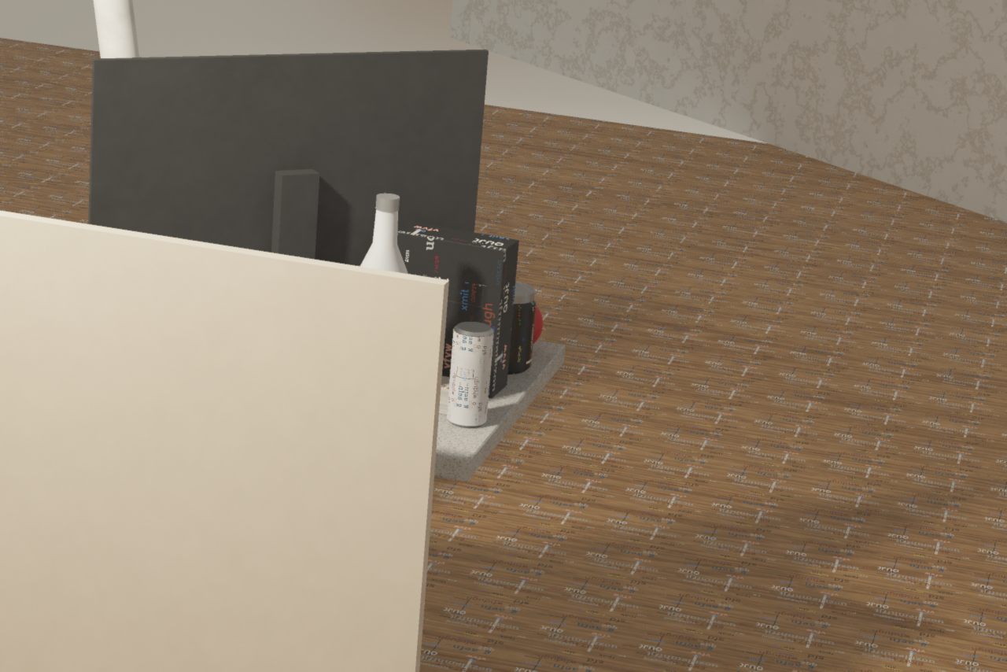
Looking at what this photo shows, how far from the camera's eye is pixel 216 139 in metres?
3.173

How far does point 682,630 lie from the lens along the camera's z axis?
13.483 ft

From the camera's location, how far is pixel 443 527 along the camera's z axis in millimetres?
4460

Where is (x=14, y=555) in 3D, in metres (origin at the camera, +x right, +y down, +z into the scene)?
(-0.616, 0.277, 2.976)

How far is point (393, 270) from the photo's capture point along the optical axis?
3.069 meters

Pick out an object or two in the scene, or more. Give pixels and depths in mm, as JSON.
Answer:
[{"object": "can", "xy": [470, 374], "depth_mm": 3106}]

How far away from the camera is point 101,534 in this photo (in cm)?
293.4

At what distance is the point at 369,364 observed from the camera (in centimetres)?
277.3

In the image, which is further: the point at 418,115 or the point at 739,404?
the point at 739,404

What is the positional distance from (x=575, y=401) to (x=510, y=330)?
1.924 meters

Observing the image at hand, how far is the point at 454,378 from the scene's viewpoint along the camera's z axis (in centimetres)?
311.9

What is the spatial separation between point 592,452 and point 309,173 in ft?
5.884

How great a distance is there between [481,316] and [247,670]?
0.600 m

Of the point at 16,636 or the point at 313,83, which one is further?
the point at 313,83

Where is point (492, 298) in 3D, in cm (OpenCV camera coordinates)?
(-1.5, -5.1, 320.9)

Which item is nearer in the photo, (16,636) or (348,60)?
(16,636)

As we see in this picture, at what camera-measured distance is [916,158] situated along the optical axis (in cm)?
723.6

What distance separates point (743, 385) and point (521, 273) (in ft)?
2.989
